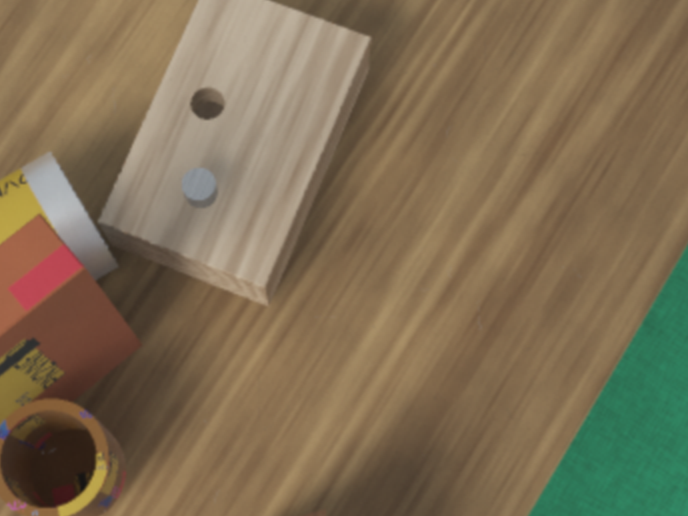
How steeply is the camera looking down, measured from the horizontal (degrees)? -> 75
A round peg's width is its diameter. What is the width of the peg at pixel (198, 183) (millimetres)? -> 15
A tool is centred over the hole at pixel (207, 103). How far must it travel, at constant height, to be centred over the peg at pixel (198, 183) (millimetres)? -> 42
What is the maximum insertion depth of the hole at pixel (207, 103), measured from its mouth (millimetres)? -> 18
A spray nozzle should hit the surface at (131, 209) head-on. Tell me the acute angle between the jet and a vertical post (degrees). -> 0
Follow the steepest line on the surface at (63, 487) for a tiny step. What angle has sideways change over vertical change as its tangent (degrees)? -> 90
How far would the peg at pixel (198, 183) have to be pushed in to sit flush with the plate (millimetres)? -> 12
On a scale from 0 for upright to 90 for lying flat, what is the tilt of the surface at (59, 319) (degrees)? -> 0
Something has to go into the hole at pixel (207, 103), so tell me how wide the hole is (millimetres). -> 16
